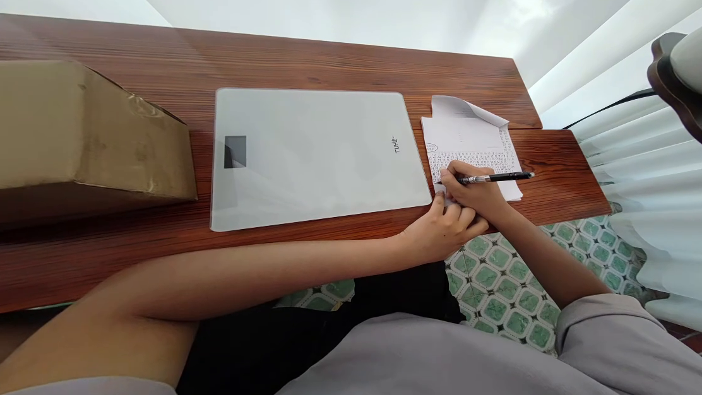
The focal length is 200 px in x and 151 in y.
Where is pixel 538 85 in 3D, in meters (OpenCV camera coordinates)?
(0.417, -0.342, 0.330)

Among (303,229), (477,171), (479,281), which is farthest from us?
(479,281)

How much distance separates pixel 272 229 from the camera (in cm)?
30.0

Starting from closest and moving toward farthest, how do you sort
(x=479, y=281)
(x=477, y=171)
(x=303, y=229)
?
(x=477, y=171) → (x=303, y=229) → (x=479, y=281)

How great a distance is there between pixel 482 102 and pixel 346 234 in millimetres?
402

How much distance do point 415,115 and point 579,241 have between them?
3.716 feet

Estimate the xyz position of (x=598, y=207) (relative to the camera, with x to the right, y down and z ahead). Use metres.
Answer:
(0.458, 0.030, 0.254)

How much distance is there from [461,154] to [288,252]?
303 mm

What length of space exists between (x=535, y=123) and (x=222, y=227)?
559 millimetres

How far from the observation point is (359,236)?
0.283 metres

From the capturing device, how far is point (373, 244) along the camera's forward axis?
9.28 inches

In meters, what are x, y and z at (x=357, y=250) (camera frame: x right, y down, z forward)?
(0.009, 0.076, 0.234)

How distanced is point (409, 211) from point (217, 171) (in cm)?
24.9

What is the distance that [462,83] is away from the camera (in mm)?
336

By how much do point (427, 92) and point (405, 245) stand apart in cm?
35.4

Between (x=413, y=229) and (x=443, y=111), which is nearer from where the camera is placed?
(x=413, y=229)

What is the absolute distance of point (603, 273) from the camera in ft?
2.081

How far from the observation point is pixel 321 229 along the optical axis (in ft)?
0.950

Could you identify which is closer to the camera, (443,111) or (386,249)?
(386,249)

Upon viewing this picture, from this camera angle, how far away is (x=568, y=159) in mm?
279

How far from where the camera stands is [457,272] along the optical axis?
0.707 metres

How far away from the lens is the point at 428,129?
1.031ft

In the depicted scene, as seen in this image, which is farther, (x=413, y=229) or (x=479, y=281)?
(x=479, y=281)
